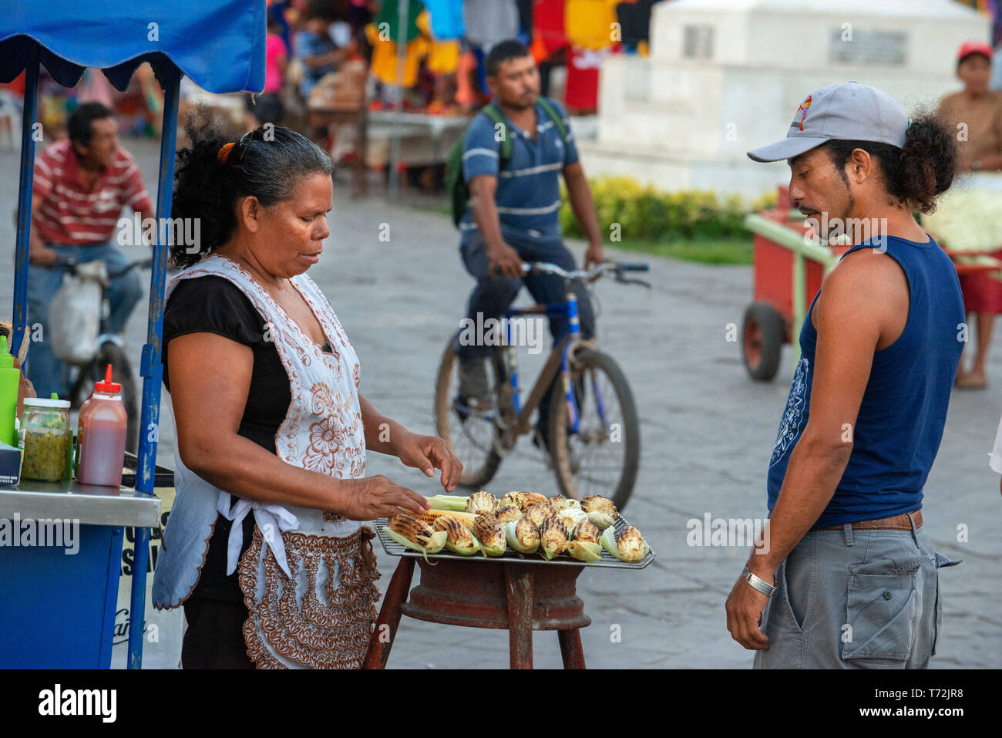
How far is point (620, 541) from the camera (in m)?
5.789
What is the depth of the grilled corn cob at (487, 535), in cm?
571.9
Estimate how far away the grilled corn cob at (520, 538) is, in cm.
571.1
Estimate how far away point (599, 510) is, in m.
6.316
